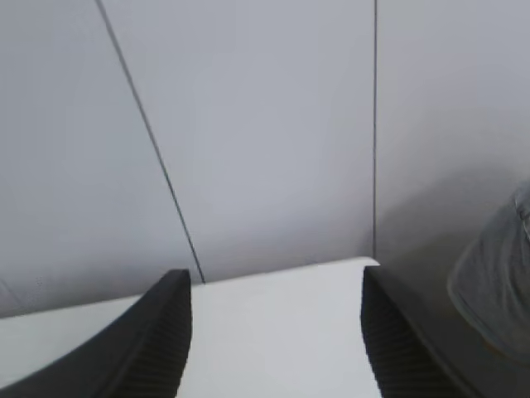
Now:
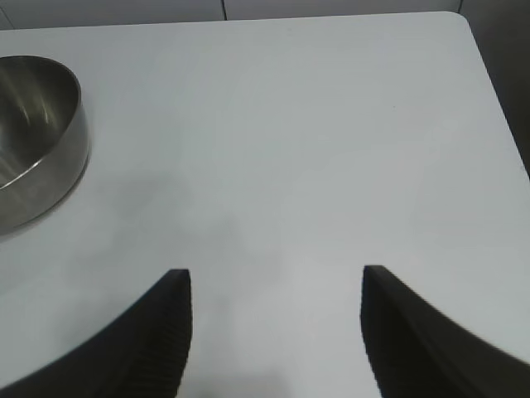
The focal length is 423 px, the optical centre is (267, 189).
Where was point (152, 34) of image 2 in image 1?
hidden
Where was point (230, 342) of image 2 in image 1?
out of view
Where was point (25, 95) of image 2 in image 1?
out of view
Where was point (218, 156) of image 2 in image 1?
out of view
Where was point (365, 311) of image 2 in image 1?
on the gripper
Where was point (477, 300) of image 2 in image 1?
out of view
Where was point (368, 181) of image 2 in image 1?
out of view
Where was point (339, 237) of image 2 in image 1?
out of view
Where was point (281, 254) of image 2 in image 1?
out of view
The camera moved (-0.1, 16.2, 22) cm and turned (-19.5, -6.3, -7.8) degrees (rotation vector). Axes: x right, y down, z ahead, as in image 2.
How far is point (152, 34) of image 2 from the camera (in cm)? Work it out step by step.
Match in image 1: hidden, so can't triangulate
Estimated depth ≈ 66.0 cm
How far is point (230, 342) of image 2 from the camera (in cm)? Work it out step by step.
Match in image 1: out of view, so can't triangulate
Estimated depth ≈ 33.8 cm
